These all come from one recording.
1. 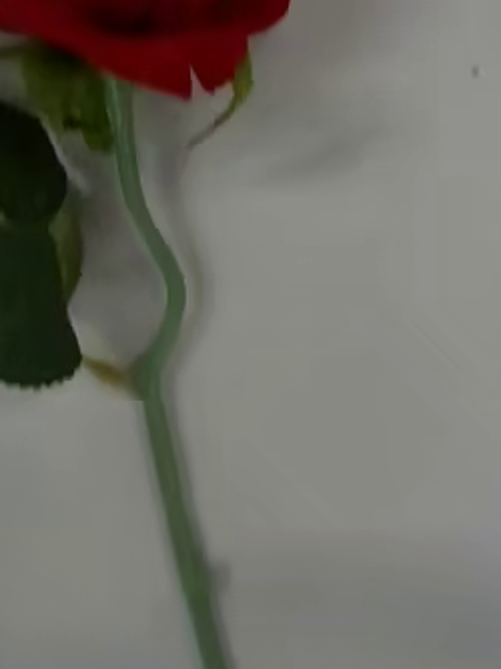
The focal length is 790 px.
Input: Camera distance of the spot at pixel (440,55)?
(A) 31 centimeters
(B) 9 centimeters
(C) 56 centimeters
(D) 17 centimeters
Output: D
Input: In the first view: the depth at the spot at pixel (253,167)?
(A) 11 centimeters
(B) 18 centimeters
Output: B
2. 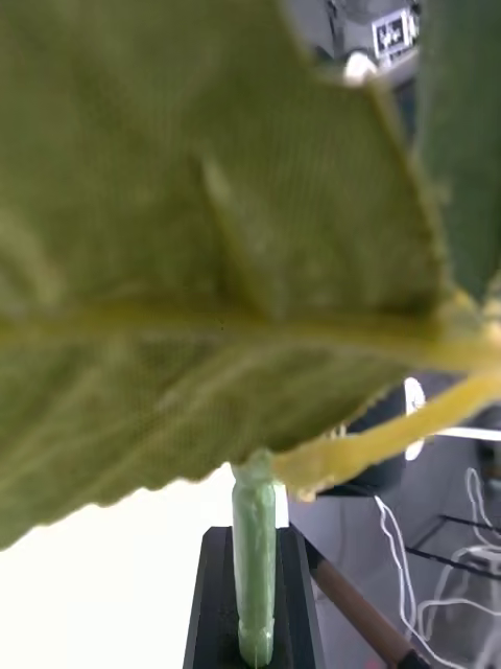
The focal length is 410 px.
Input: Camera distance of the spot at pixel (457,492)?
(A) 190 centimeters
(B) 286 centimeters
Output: B
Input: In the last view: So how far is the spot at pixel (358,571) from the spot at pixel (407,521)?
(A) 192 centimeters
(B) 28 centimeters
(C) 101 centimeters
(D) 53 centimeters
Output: D
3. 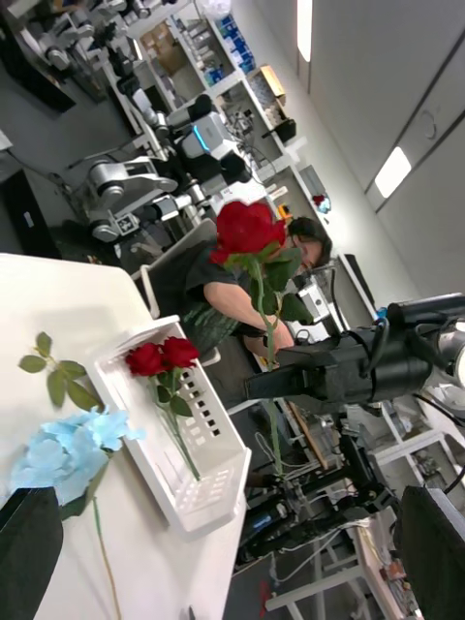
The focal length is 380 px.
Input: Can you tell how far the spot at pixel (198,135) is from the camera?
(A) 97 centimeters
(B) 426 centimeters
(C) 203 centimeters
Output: C
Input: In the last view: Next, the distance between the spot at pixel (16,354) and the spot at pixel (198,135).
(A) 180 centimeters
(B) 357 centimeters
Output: A
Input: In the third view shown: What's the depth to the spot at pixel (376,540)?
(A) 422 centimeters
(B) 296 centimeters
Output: B
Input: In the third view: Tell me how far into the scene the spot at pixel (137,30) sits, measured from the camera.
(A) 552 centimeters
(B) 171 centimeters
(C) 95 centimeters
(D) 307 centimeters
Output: A
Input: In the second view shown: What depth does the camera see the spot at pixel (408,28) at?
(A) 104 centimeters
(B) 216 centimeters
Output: A
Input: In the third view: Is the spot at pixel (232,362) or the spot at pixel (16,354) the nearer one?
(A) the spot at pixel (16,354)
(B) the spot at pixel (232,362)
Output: A
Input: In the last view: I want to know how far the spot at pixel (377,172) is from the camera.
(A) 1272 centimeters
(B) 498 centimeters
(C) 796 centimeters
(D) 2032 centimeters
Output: B
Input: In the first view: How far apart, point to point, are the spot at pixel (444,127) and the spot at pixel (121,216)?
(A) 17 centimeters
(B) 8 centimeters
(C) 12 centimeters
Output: B
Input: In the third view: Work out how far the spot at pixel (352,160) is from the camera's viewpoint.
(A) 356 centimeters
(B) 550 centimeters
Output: B
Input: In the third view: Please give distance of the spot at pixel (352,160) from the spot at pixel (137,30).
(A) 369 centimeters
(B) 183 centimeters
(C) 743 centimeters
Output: A
